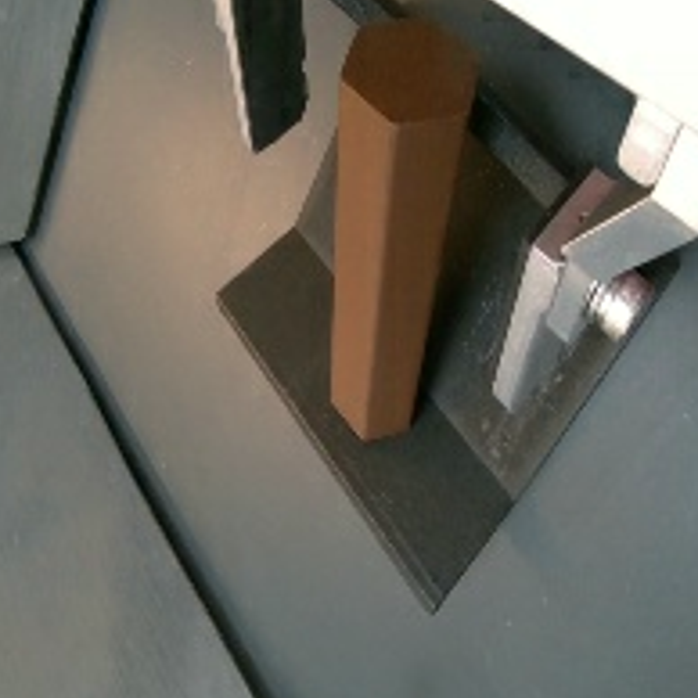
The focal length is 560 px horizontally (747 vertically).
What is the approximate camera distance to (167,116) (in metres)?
0.28

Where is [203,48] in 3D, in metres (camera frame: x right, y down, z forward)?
(-0.069, -0.107, 0.263)

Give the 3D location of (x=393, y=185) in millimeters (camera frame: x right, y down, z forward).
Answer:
(10, -27, 124)

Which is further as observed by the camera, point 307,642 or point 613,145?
point 307,642

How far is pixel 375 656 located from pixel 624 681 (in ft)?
0.32

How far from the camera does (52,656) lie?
278 millimetres

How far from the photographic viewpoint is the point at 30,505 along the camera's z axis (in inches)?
12.01

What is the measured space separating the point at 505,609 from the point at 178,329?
0.19 m

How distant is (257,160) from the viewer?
25.1cm

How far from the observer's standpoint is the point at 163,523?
0.31 meters

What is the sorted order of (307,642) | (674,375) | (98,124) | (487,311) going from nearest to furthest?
(674,375)
(487,311)
(307,642)
(98,124)

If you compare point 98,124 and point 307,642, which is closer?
point 307,642

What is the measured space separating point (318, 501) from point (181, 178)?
0.14 metres

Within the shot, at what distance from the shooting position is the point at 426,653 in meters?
0.23

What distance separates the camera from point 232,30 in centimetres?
14.1

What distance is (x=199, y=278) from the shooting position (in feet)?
0.91

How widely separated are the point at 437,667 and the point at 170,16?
0.836 feet
